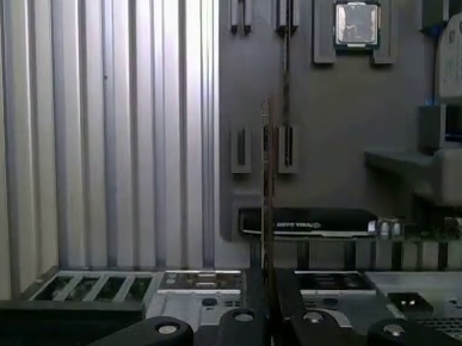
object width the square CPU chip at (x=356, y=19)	3.3 cm.
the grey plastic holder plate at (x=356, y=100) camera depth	37.3 cm.
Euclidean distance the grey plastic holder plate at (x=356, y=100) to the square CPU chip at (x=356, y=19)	6.2 cm.
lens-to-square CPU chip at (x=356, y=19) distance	35.7 cm.
